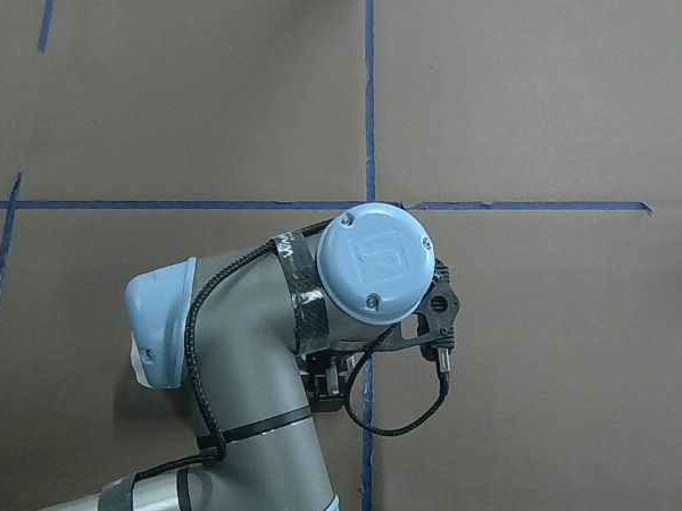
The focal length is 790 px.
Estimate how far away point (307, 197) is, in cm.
90.0
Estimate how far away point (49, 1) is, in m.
0.99
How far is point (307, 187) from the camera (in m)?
0.91
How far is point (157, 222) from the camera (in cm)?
89.0
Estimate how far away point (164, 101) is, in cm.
94.2
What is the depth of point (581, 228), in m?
0.89
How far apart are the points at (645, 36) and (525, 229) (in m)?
0.31
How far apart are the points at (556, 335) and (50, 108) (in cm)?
64.1
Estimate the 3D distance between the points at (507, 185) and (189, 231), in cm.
36.3
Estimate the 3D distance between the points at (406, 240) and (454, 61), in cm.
53.6
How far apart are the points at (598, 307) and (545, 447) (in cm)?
16.8
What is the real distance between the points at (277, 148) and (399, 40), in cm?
20.9
